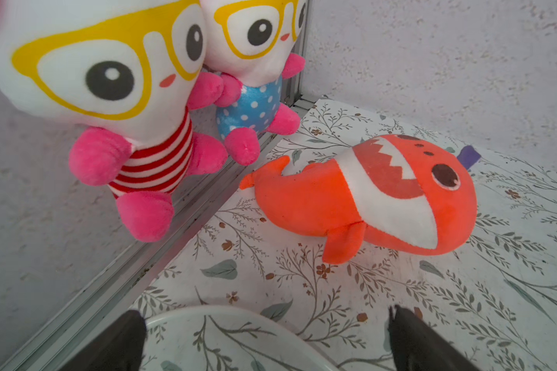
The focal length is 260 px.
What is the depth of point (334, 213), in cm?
22.1
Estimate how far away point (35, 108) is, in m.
0.133
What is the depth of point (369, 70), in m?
0.420
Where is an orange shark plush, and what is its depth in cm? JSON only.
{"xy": [392, 195], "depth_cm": 19.9}
